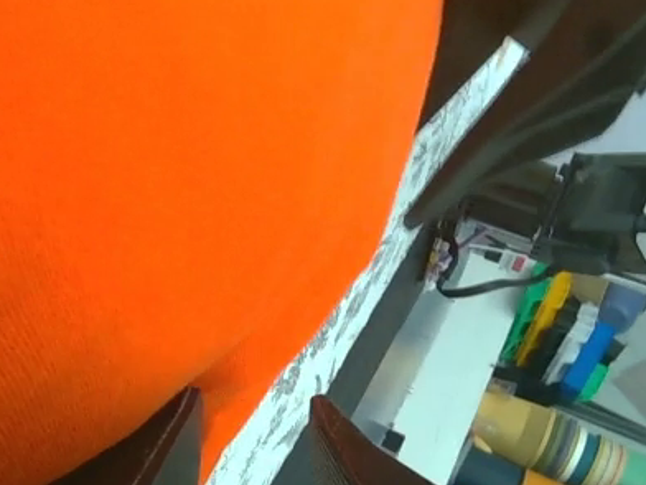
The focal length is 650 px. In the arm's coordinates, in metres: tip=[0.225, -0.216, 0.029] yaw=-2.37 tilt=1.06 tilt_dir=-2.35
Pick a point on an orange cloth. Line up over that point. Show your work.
Orange cloth: pixel (71, 172)
Where the gripper would land: (217, 389)
Gap right in the picture: about -0.024 m
Gap up in the picture: about 0.075 m
Picture right, in the arm's axes = (cos(yaw), sin(yaw)) = (cos(-2.37), sin(-2.37)) = (-0.717, -0.697)
Picture up, in the arm's axes = (-sin(yaw), cos(yaw)) = (0.697, -0.717)
Move = gap right * picture right + gap up * picture up = -0.024 * (-0.717, -0.697) + 0.075 * (0.697, -0.717) = (0.069, -0.037) m
Goal = tip + move = (0.225, -0.216) + (0.069, -0.037) = (0.294, -0.253) m
Length of the move = sqrt(0.069^2 + (-0.037)^2) = 0.078 m
Lined up already (within 0.02 m)? 0.078 >= 0.02, so no
